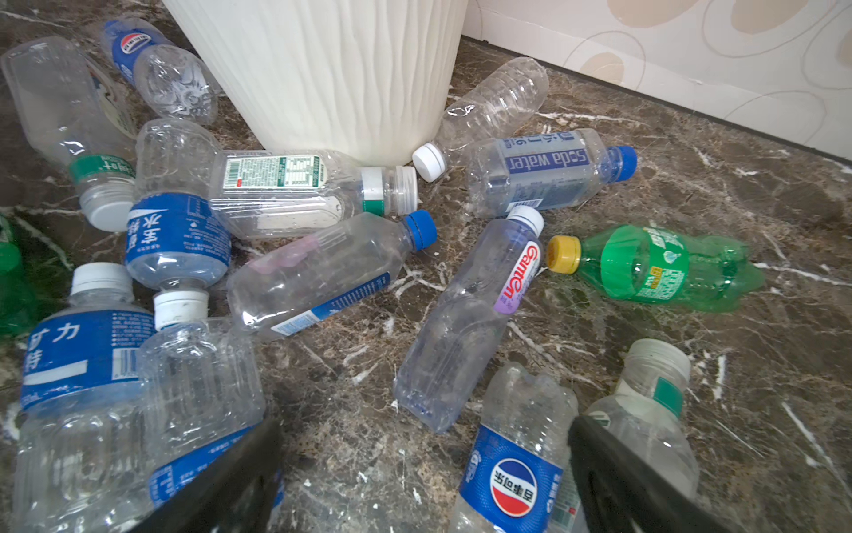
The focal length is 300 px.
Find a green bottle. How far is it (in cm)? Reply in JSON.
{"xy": [652, 265], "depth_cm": 22.9}
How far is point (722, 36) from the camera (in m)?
0.339
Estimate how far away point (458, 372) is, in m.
0.202
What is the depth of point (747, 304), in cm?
28.8
